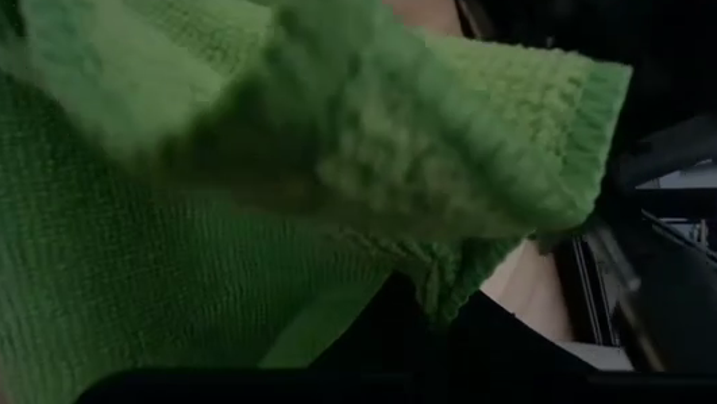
**Question:** Estimate how far point column 652, row 329 lies from point column 443, row 253 in the physical scene. (in centimetres)
**Answer:** 5.6 centimetres

**Question:** Estimate how far point column 95, row 0 lies from point column 205, row 334 in the physical scene. (in centimetres)
**Answer:** 9.0 centimetres

**Question:** Estimate how far point column 10, row 214 lies from point column 428, row 312 in the physical scene. (in centimetres)
**Answer:** 9.4 centimetres

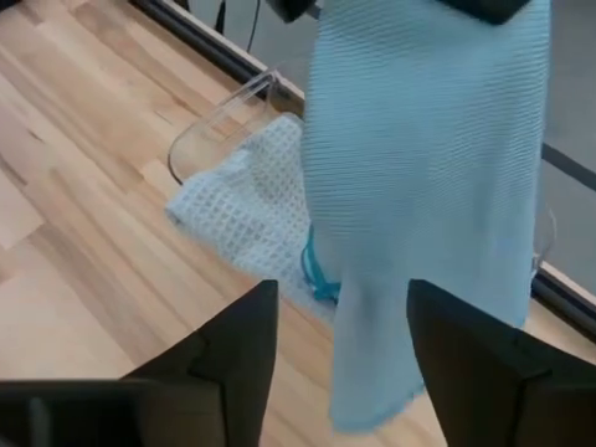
**Question:** Estimate how far point column 258, row 159 lies from point column 437, row 158 in the physical scene. (in centimetres)
**Answer:** 24.8 centimetres

**Question:** Estimate how far point column 8, row 72 lies from point column 576, row 289 in the physical scene. (in centimetres)
**Answer:** 65.1 centimetres

**Question:** Estimate how far point column 71, row 106 lies from point column 27, row 137 in the physical scene. (in centimetres)
**Answer:** 5.7 centimetres

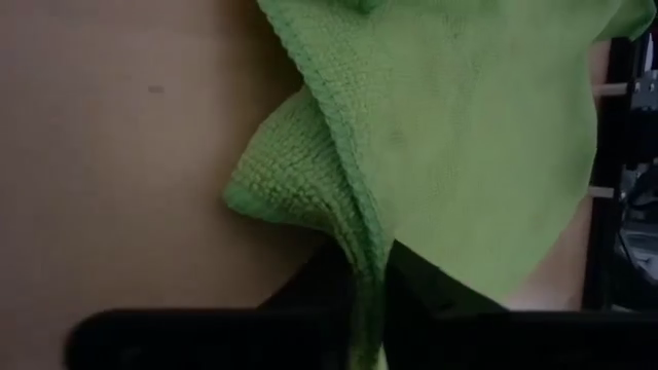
**Question:** Estimate how far point column 465, row 151 lies from point column 100, row 89 in the physical scene. (in centimetres)
**Answer:** 14.2 centimetres

**Question:** Estimate how far point column 170, row 151 lies from point column 188, row 278 in the physical scene. (in centimetres)
**Answer:** 2.8 centimetres

**Question:** Estimate how far point column 442, row 193 lies from point column 161, row 268 in the physical scene. (in centimetres)
**Answer:** 11.6 centimetres

